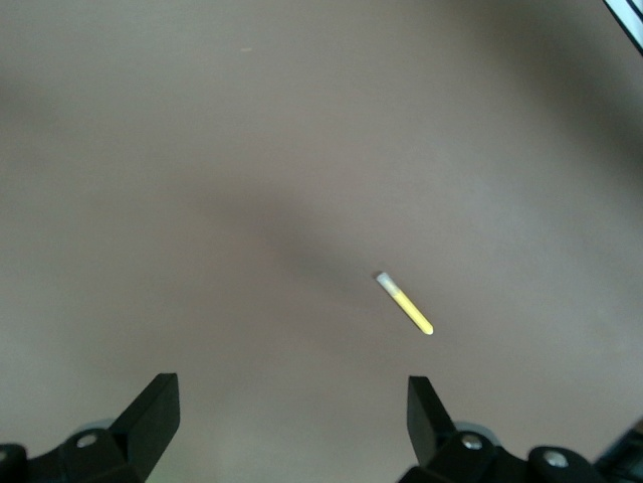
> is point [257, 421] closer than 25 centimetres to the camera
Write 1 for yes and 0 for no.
0
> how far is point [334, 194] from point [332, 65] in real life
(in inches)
approx. 5.9 inches
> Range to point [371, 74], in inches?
approx. 17.7 inches
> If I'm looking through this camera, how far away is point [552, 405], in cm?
approx. 71.6 centimetres
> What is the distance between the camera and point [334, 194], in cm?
approx. 49.2 centimetres
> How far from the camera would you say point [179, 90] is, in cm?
approx. 41.6 centimetres
